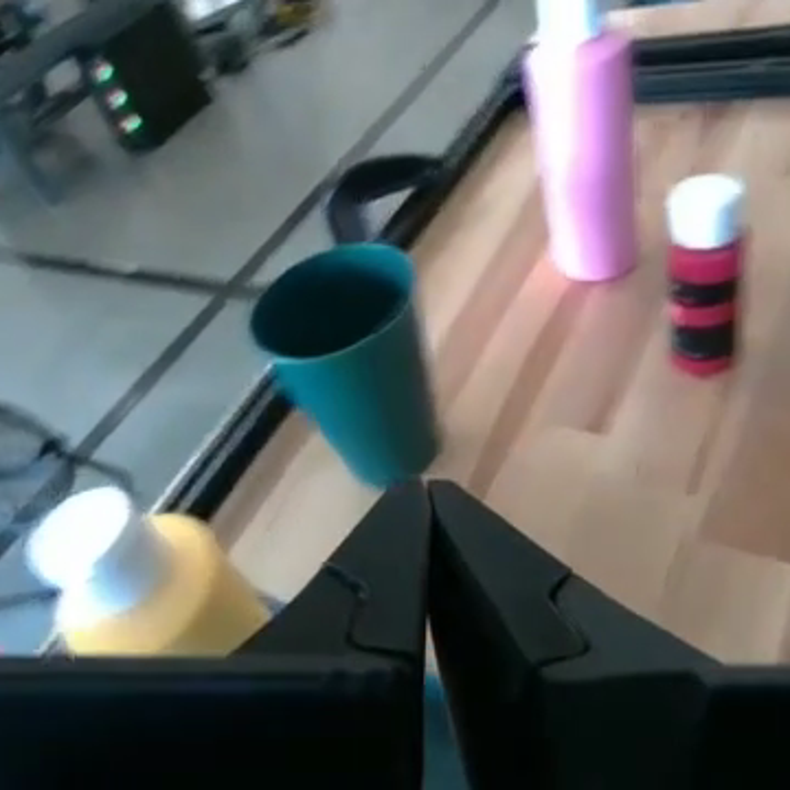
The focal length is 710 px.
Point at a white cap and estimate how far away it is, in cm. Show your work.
Position in the image: (703, 198)
Endpoints: (704, 176), (704, 249)
Apparent size = 249 − 176 = 73 px
Actual size ≈ 3.1 cm
Depth = focal length × actual size ÷ apparent size = 710 × 3.1 ÷ 73 = 30.2 cm
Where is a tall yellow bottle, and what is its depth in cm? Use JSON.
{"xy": [159, 600], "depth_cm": 19.0}
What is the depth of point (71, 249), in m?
2.904
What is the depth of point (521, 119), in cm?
60.4
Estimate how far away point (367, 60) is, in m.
3.362
